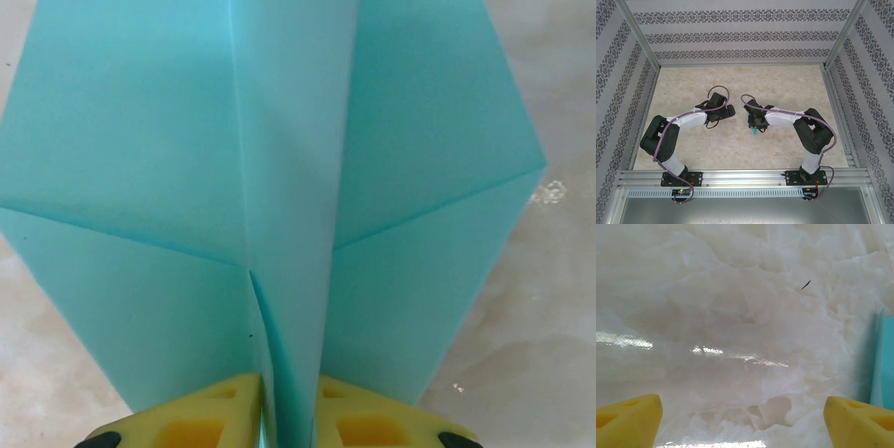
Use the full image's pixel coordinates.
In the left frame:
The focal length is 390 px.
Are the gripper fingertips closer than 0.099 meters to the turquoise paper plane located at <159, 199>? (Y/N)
Y
